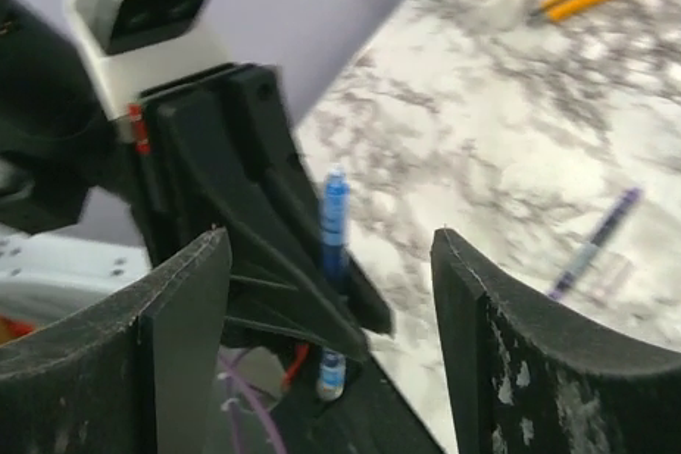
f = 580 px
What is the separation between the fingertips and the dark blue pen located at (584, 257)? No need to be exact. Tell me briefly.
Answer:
The separation between the fingertips and the dark blue pen located at (584, 257) measures 37 cm.
